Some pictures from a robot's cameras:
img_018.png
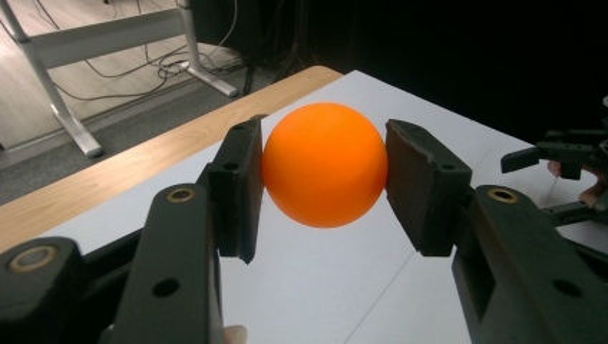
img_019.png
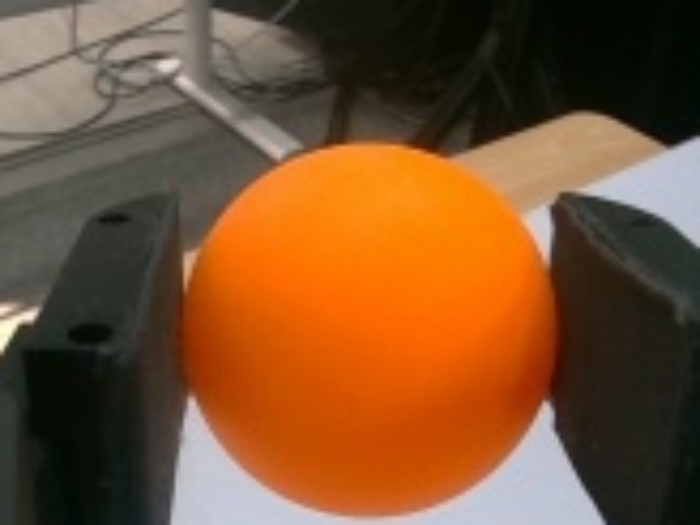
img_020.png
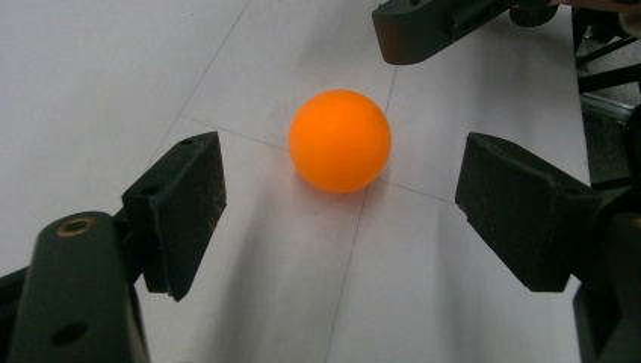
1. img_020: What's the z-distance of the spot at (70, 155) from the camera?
0.14 m
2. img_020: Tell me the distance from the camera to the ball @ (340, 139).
0.11 m
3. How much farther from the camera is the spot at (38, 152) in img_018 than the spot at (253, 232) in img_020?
1.29 m
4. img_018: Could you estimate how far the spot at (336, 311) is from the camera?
0.29 m
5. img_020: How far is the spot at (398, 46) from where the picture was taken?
0.10 m
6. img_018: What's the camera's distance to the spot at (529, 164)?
0.37 m
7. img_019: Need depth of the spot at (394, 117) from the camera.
2.23 m
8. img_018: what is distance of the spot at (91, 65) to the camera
2.07 m
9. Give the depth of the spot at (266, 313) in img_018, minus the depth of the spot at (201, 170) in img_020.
0.19 m
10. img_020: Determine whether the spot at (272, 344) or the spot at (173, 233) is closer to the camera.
the spot at (173, 233)
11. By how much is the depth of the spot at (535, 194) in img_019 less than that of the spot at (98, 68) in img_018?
1.38 m
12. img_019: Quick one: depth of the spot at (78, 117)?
2.13 m
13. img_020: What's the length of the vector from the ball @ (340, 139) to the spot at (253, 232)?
0.05 m
